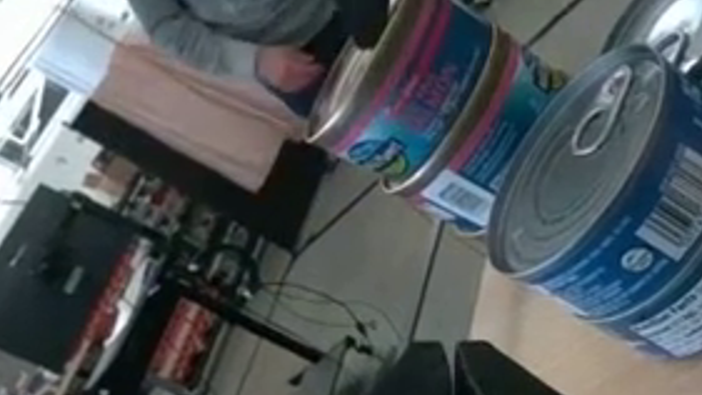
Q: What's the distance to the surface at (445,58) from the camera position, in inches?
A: 12.6 inches.
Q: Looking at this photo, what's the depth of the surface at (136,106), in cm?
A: 477.3 centimetres.
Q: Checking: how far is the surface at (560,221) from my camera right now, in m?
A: 0.241 metres.
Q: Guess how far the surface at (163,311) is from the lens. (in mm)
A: 3172 millimetres.
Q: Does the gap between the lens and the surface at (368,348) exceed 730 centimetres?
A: No.
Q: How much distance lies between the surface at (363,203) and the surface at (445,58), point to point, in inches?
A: 167.6 inches.
